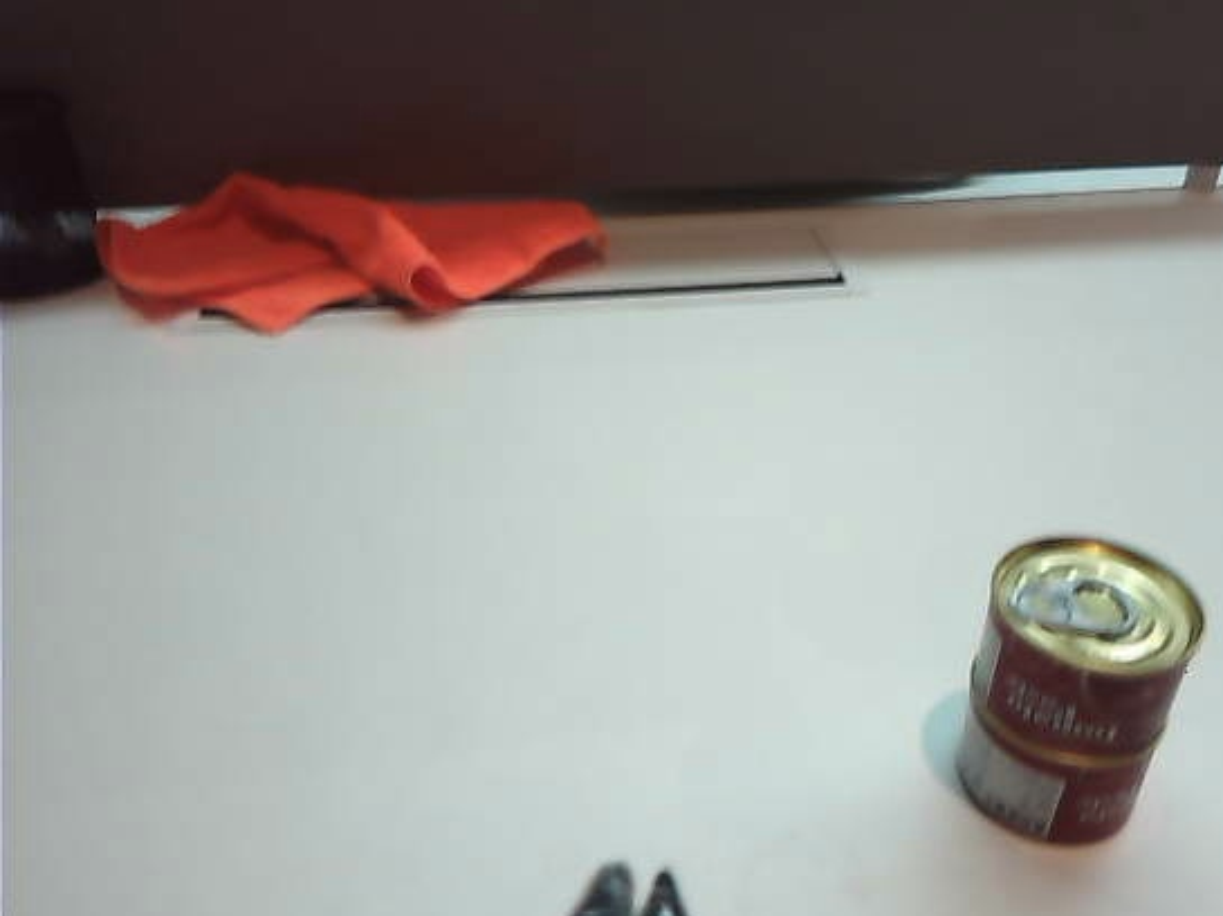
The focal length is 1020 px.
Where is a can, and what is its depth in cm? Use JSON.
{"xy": [1093, 627], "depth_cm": 26.4}
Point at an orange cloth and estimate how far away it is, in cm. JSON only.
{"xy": [265, 252], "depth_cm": 62.7}
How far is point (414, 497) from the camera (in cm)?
43.4
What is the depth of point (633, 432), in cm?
48.1
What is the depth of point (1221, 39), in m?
0.699
